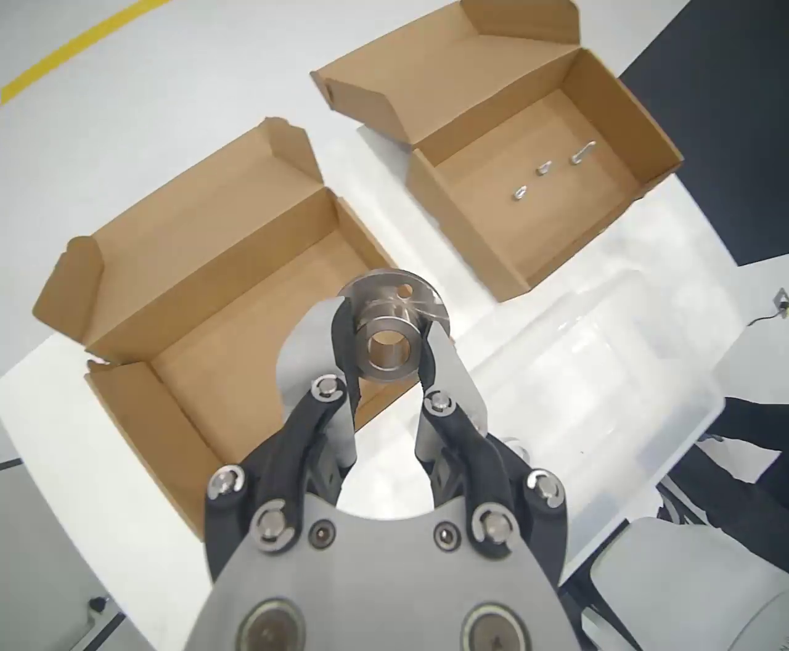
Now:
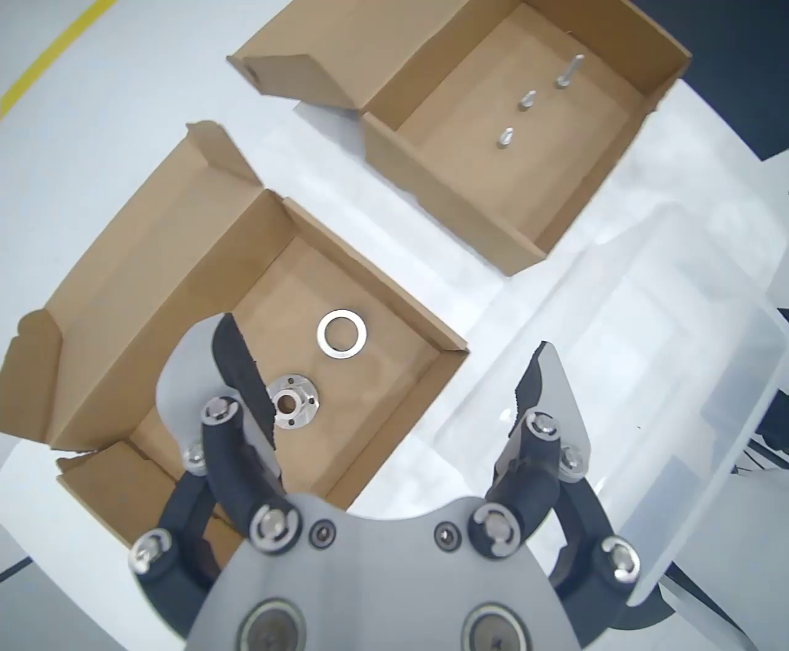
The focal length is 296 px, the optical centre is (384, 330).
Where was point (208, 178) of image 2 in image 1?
[272, 165]
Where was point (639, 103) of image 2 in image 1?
[635, 189]
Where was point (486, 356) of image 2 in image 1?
[468, 362]
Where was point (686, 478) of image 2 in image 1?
[617, 508]
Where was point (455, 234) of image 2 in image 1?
[463, 259]
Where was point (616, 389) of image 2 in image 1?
[569, 415]
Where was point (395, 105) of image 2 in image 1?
[439, 148]
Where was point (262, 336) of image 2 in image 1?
[288, 304]
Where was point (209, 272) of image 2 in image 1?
[263, 239]
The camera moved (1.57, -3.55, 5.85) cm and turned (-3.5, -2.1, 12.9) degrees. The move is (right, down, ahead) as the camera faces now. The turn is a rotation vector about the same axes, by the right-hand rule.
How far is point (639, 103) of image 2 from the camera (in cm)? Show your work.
Match in image 1: (635, 189)
Lens distortion: too large to triangulate
Depth by eye: about 33.8 cm
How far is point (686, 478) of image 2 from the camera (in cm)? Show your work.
Match in image 1: (617, 508)
Lens distortion: too large to triangulate
Depth by eye: about 32.0 cm
